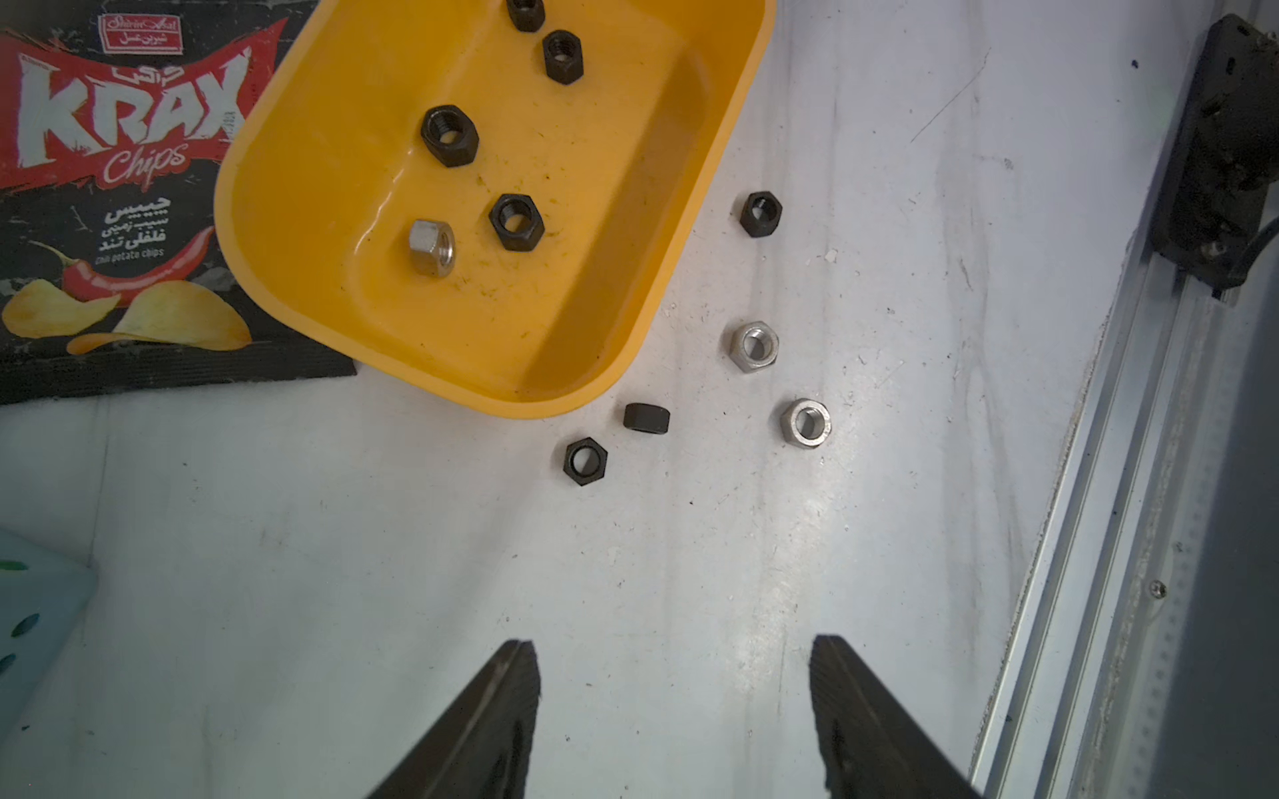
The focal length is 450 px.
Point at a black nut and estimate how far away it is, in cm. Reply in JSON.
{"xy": [450, 134], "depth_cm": 22.9}
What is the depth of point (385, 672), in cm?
20.7
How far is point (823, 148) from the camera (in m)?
0.274
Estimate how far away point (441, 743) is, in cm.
7.6
